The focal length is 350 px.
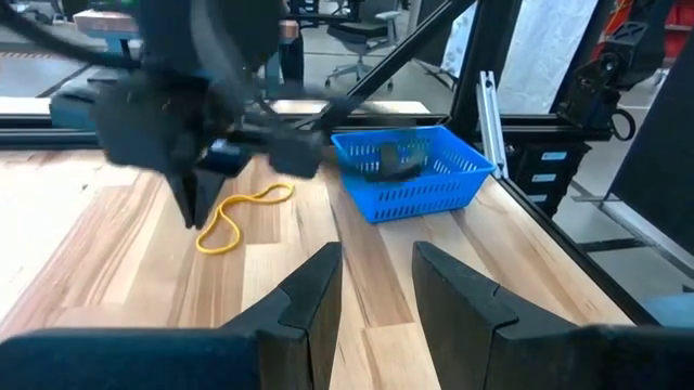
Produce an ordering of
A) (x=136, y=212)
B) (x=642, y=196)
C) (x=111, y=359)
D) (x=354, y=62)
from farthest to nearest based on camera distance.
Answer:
(x=354, y=62) > (x=642, y=196) > (x=136, y=212) > (x=111, y=359)

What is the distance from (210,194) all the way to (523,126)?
0.51 m

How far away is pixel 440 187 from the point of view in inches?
14.29

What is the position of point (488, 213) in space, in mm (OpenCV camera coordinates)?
(158, 18, 399)

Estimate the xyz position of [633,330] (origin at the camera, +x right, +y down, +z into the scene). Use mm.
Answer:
(29, 14, 35)

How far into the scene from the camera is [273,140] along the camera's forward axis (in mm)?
239

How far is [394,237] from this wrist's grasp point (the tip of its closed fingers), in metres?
0.25

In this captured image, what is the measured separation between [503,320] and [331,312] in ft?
0.12

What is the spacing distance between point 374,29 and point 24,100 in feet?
9.79

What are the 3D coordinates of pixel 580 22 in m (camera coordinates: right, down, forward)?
(1.392, -1.059, 2.088)

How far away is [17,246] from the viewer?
30.7cm

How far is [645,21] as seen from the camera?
0.49 metres

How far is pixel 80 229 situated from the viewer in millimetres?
331

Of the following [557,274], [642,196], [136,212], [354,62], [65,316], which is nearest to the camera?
[65,316]

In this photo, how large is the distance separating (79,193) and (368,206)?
0.31 metres

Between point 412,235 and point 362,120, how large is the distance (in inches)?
9.83

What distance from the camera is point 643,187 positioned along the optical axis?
5.759 feet

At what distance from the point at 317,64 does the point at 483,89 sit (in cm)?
321.3

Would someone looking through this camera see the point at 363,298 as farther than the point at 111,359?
Yes

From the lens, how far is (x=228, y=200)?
379mm

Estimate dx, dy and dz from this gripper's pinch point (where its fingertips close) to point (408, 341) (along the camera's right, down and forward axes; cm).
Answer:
(3.3, 8.7, 14.9)

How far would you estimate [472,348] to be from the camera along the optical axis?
0.07m

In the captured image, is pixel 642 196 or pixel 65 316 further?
pixel 642 196

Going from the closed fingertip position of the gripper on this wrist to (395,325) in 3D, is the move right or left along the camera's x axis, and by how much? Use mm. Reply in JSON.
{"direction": "right", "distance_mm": 25}

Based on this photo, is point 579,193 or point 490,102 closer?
point 490,102

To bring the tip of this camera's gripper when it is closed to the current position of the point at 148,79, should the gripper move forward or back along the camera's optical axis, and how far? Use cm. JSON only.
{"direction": "forward", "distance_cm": 8.2}

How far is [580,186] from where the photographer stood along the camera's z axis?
6.901 ft
